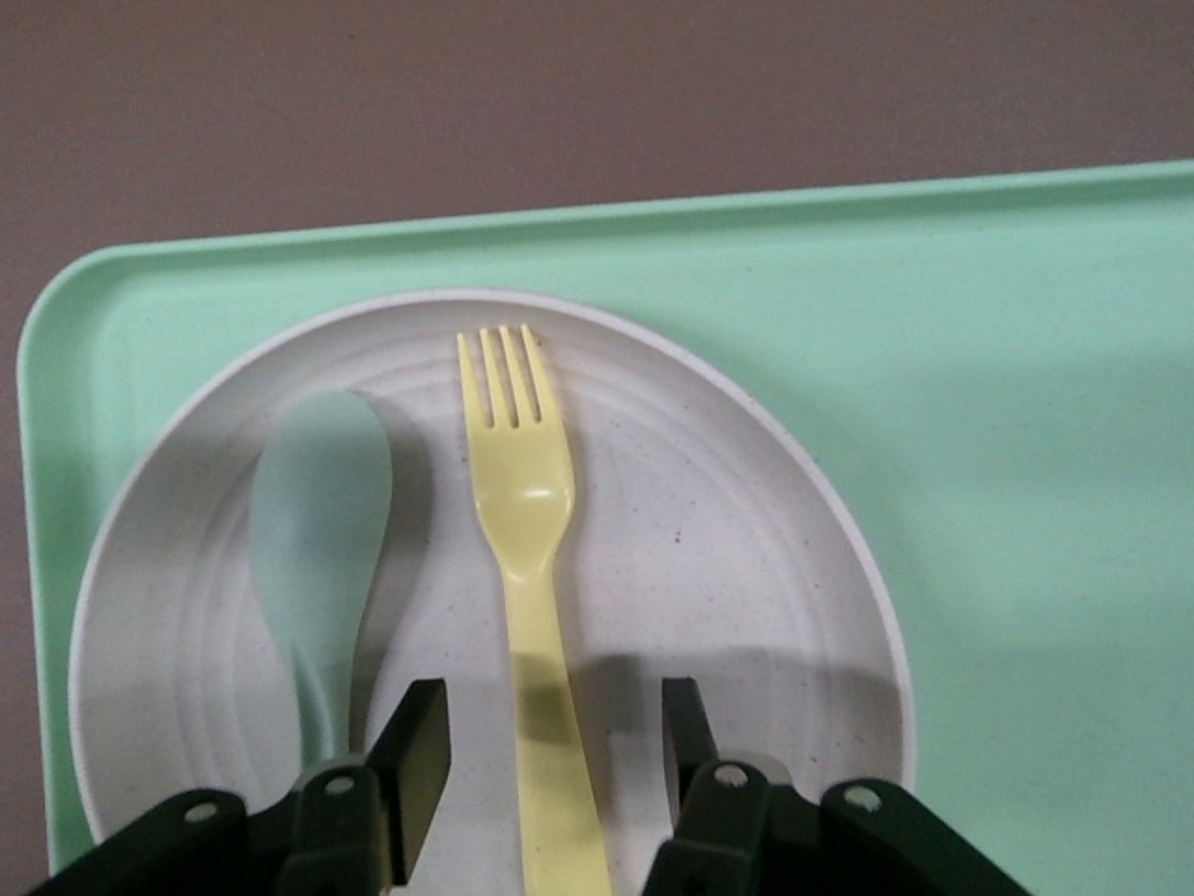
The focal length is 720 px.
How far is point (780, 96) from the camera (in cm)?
17.6
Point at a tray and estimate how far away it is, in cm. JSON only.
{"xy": [972, 346], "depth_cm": 17.0}
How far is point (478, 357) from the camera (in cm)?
17.2
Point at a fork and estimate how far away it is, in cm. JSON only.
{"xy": [519, 462], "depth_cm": 17.1}
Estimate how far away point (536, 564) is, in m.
0.17
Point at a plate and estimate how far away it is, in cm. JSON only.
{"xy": [719, 568], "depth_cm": 17.8}
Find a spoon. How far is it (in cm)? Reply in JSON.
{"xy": [325, 476], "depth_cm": 17.7}
